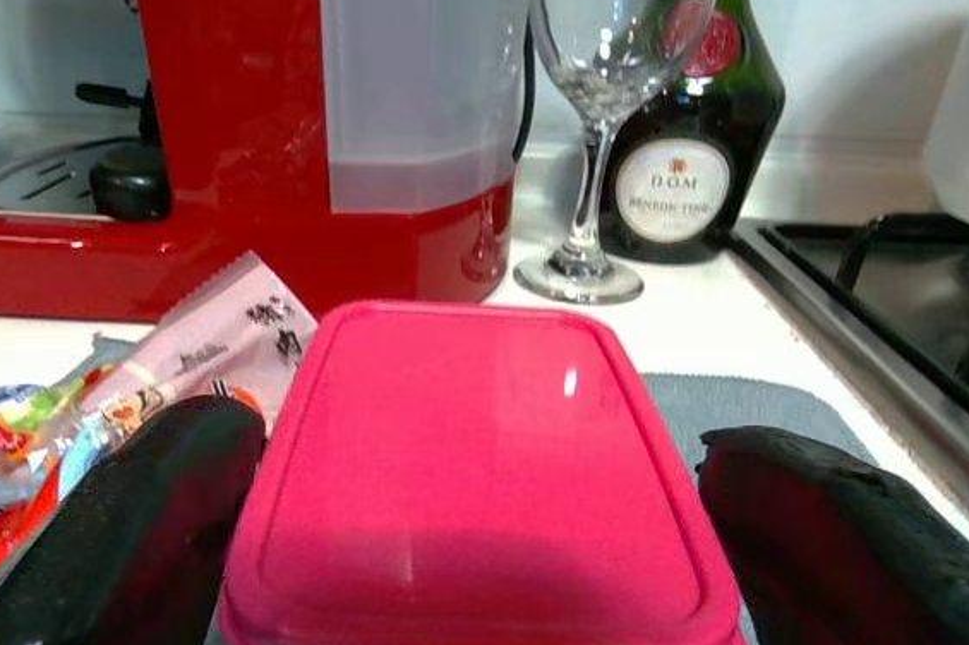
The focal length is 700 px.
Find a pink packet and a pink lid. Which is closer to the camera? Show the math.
Pink packet: pixel (242, 331), depth ≈ 16.8 cm
Pink lid: pixel (474, 522), depth ≈ 8.5 cm
Depths: 8.5 < 16.8
Closer: pink lid
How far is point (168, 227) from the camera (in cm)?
27.4
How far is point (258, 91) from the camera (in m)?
0.243
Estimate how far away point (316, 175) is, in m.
0.257
